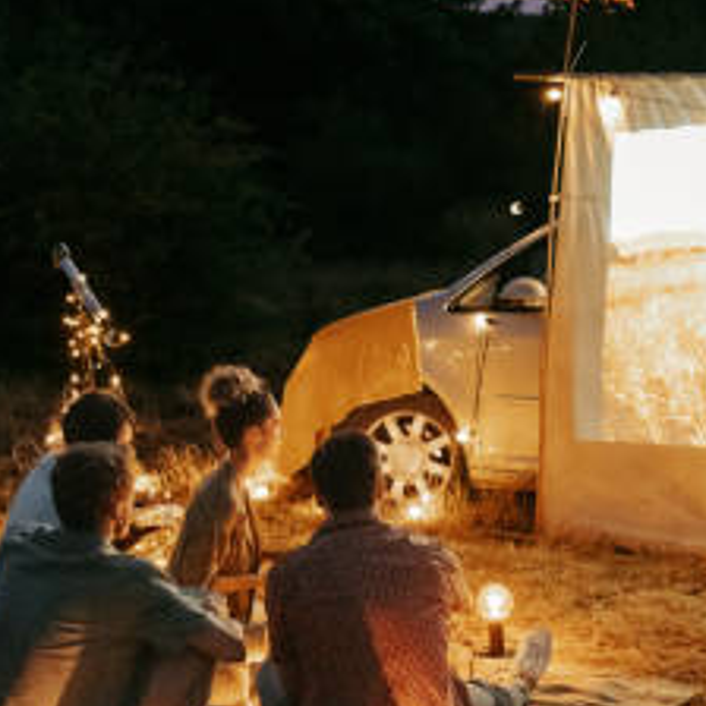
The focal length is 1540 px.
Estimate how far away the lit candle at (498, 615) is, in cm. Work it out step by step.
Endpoints: (496, 582), (496, 657)
Physical size ≈ 31.2 cm
Size in pixels = 657 - 582 = 75 px
Distance = focal length * physical size / size in pixels = 1540 * 31.2 / 75 = 640.6 cm
